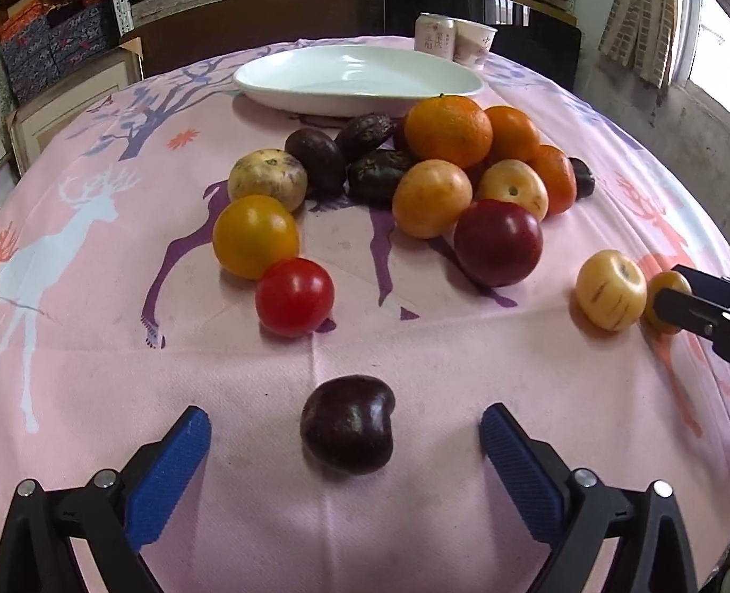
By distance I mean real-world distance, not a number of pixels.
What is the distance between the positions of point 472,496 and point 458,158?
0.151m

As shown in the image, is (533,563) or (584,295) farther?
(584,295)

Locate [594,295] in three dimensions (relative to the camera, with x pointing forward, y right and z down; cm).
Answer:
(12.7, 10.9, -0.2)

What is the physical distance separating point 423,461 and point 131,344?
0.437 feet

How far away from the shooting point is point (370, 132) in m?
0.180

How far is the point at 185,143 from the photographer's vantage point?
23.2cm

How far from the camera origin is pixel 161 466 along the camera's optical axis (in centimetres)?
6.6

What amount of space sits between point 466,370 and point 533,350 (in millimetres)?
35

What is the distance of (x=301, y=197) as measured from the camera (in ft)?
0.529

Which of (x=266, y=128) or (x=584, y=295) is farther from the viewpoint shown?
(x=266, y=128)

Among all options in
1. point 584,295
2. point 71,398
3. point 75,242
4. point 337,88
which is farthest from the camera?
point 337,88

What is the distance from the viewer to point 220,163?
0.684 ft

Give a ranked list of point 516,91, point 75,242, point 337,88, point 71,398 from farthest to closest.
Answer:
point 516,91 → point 337,88 → point 75,242 → point 71,398

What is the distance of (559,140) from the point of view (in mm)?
273

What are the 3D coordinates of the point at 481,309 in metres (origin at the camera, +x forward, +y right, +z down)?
(0.141, 0.053, 0.005)

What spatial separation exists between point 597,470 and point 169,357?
18.6 centimetres

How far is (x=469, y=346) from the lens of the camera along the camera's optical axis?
5.09 inches

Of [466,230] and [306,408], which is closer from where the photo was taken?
[306,408]

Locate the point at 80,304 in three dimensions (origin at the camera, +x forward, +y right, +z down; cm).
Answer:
(12.9, -15.5, 0.1)

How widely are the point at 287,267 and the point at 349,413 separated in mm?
58

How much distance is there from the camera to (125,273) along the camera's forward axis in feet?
0.475

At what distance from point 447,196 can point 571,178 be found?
4.22 inches

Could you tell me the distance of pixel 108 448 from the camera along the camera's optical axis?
9.0cm
